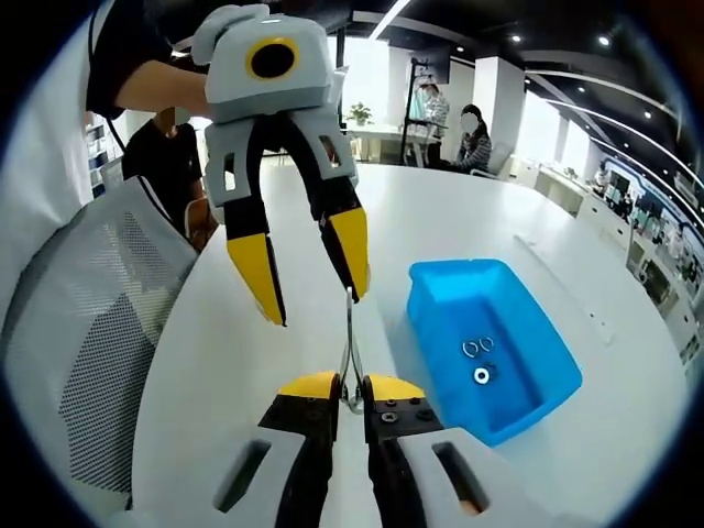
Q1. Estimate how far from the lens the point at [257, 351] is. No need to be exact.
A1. The point at [257, 351] sits about 19 centimetres away.

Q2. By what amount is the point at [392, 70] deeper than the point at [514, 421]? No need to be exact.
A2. Around 262 centimetres deeper.

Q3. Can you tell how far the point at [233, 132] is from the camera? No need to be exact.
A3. Maybe 11 centimetres.

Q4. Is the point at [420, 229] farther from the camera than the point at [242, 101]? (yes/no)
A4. Yes.

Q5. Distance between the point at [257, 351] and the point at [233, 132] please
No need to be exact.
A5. ~17 centimetres

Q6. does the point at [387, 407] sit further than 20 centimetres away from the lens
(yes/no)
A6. No.

